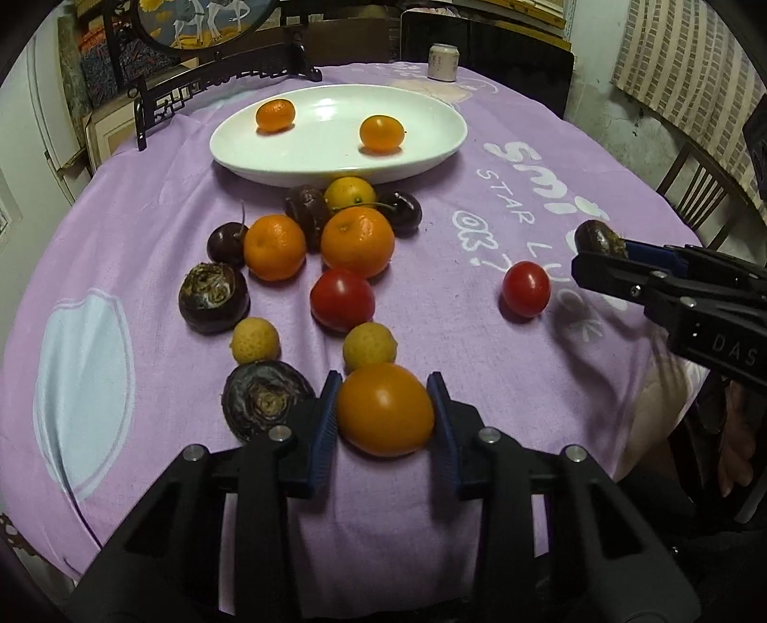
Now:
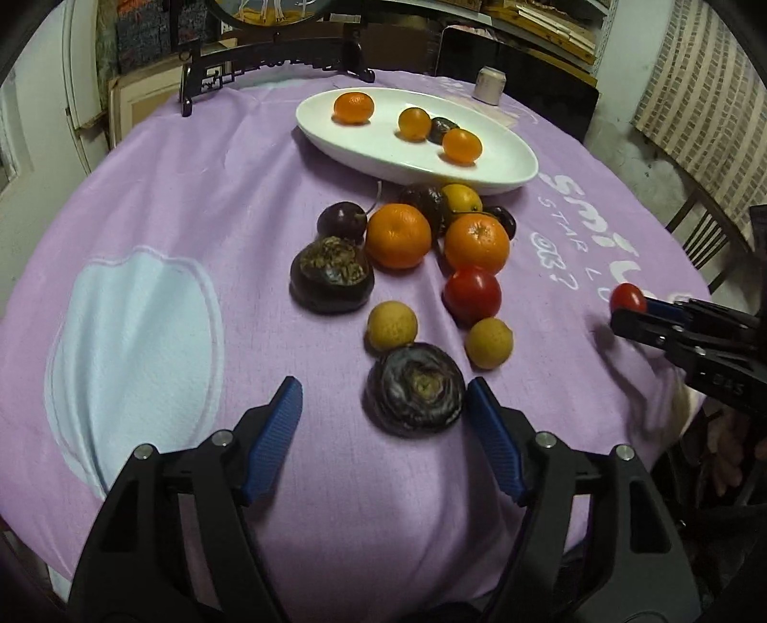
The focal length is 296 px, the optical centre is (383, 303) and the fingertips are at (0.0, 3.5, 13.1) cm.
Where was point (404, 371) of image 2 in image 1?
[248, 387]
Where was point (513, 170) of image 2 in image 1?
[434, 147]
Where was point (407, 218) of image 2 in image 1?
[273, 229]
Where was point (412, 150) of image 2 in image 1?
[327, 149]
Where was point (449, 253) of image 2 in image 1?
[324, 257]
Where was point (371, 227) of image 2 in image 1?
[244, 245]
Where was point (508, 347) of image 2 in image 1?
[380, 355]
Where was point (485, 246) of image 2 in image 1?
[353, 243]
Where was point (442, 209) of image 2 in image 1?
[314, 210]
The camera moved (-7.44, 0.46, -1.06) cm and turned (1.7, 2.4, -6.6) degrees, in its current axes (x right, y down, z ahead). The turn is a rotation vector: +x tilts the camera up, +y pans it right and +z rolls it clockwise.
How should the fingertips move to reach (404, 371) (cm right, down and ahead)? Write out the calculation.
Same point in image 1: (248, 387)
Lens distortion: too large to triangulate
Depth ~ 11.3 cm
Right of the camera = (x - centre x) * depth / focal length = (404 - 383) * 11.3 / 296 = 0.8 cm
Down from the camera = (y - centre y) * depth / focal length = (371 - 303) * 11.3 / 296 = 2.6 cm
Offset = (right, down, depth) - fingertips = (0.8, 2.6, 11.3) - (0.0, 3.5, 13.1) = (0.8, -0.9, -1.8) cm
If I closed now, would that point be between the fingertips? maybe
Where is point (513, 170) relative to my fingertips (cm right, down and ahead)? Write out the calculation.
Same point in image 1: (434, 147)
Lens distortion: too large to triangulate
Depth ~ 26.6 cm
Right of the camera ~ 13.6 cm
Down from the camera ~ -14.0 cm
Offset = (right, down, depth) - fingertips = (13.6, -14.0, 26.6) - (0.0, 3.5, 13.1) = (13.6, -17.5, 13.5) cm
If I closed now, would that point be between the fingertips? no
